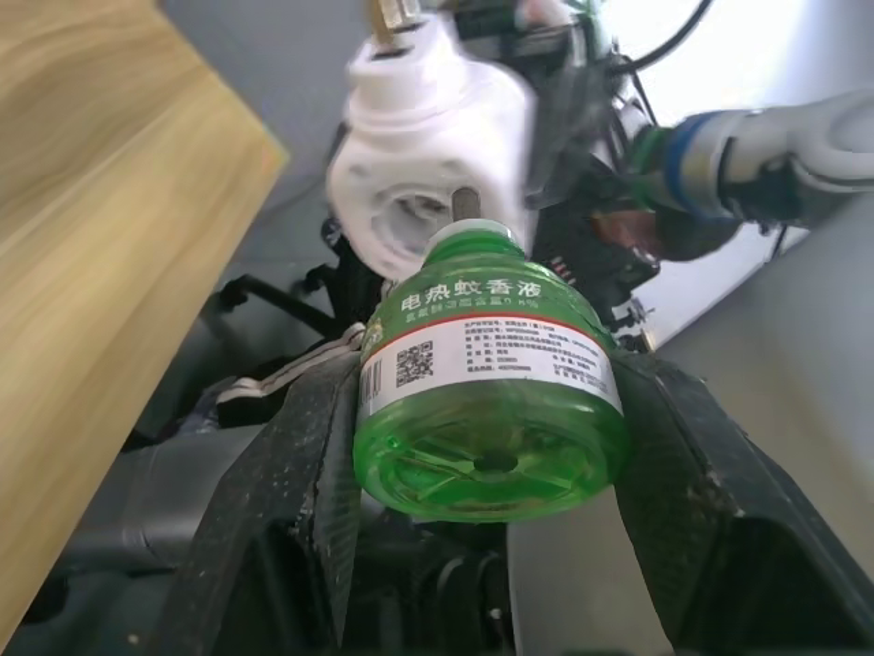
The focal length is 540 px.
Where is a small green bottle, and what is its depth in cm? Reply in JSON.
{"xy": [489, 413], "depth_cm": 6.8}
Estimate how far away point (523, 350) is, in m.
0.071
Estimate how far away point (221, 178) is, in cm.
45.5
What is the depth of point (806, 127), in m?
0.256
